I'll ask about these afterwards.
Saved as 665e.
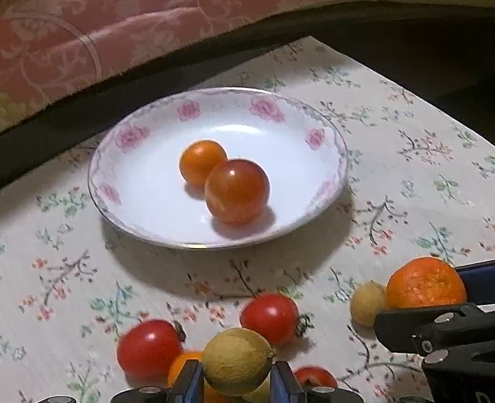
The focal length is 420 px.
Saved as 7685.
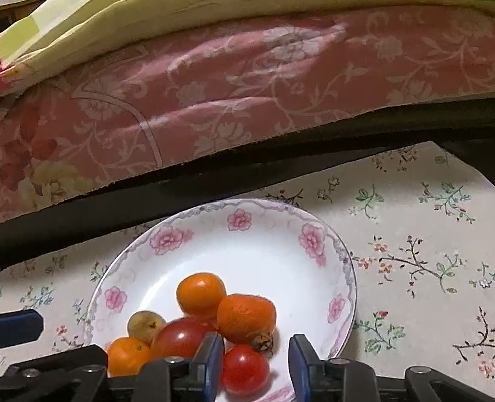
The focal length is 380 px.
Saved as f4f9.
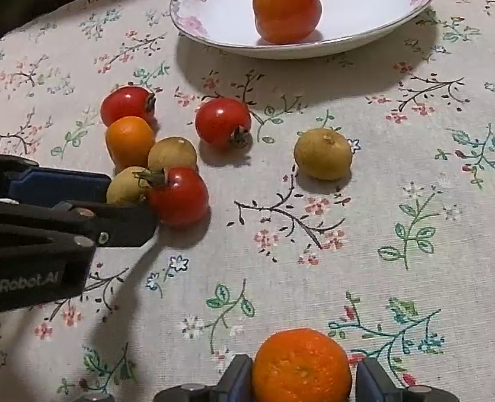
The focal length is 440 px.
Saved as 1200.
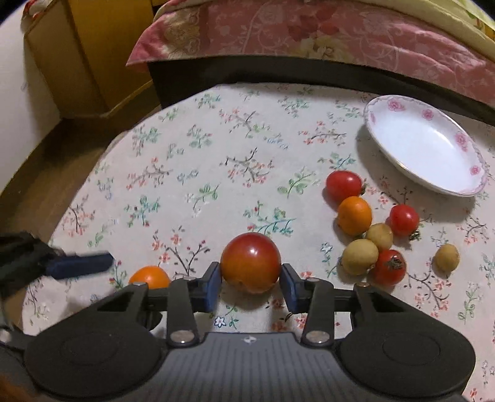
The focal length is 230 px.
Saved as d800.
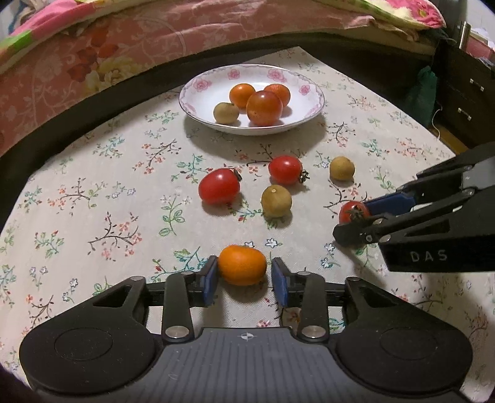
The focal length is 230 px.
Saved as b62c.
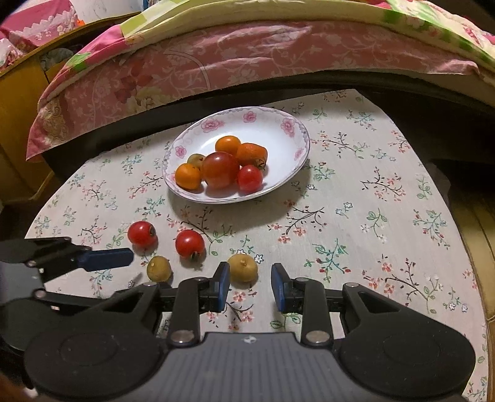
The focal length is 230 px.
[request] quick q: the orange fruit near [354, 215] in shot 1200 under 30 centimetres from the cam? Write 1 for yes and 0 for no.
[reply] 1
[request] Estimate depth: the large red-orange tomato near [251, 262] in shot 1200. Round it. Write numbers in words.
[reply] thirteen centimetres
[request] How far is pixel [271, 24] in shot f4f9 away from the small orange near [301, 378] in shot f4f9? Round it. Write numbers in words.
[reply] twenty centimetres
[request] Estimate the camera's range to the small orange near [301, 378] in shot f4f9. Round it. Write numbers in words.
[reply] twelve centimetres
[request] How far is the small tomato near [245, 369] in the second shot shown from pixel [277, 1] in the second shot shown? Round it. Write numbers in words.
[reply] twenty-seven centimetres
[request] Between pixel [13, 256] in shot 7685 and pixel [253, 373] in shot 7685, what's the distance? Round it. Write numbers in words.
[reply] thirty-three centimetres
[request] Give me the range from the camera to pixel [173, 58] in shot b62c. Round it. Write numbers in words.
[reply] twenty-nine centimetres
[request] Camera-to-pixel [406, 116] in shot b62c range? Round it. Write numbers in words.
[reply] thirty-three centimetres
